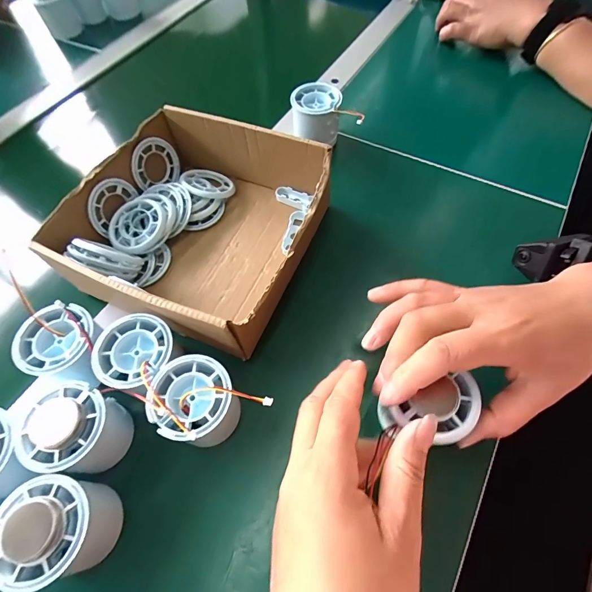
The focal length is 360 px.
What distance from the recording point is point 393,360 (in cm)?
21.9

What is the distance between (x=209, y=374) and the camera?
0.249 m

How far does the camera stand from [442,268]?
51.6 cm

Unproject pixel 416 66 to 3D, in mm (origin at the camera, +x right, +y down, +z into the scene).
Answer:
(198, -377, 594)

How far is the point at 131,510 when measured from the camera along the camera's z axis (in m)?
0.249

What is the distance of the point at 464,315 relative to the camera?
0.211 metres

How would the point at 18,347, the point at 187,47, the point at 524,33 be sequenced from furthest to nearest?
the point at 187,47 > the point at 524,33 > the point at 18,347

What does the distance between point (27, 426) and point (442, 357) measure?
0.258 m

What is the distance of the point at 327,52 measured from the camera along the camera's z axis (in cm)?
86.2

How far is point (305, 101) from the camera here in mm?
397

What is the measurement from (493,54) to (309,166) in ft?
1.285

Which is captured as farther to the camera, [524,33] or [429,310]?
[524,33]

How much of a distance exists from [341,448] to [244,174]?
0.308 metres

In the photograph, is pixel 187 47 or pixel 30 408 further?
pixel 187 47

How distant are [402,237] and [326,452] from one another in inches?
14.92

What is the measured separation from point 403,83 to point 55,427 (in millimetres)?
671

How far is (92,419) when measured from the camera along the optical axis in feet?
0.770

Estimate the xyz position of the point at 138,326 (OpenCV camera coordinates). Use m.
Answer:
(-0.117, 0.023, 0.269)

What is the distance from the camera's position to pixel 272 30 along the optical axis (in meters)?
0.847

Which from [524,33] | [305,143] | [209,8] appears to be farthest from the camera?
[209,8]

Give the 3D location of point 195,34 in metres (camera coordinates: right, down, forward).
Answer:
(-0.234, -0.610, 0.842)

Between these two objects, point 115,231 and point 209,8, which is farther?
point 209,8

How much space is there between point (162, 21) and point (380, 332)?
2.497 ft
